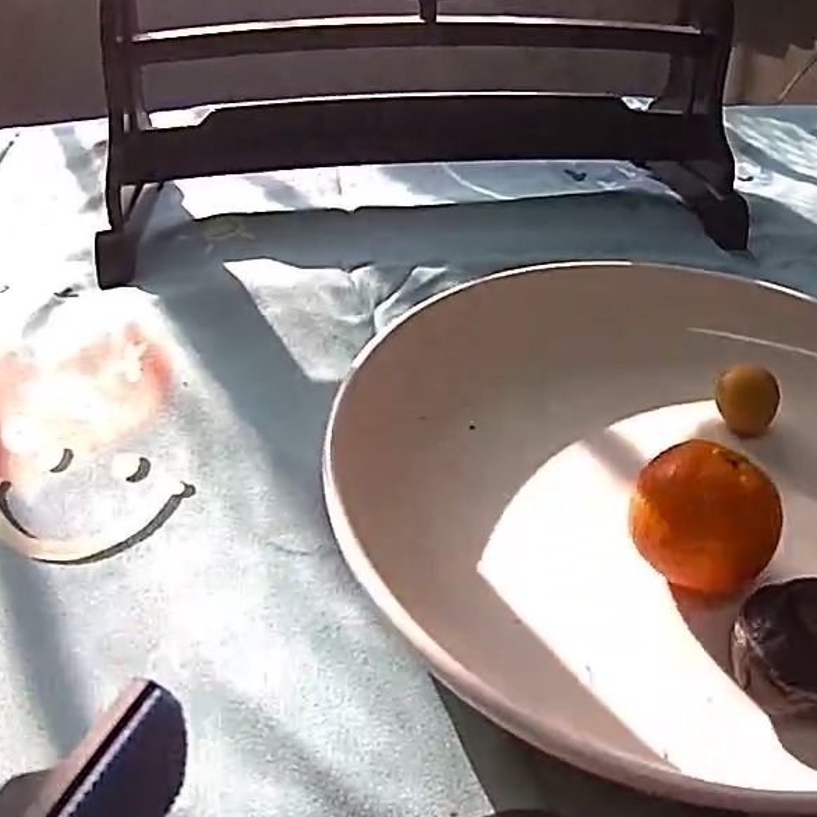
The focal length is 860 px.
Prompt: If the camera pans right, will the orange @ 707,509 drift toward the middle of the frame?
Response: yes

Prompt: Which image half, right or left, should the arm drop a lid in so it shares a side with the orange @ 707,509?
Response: right

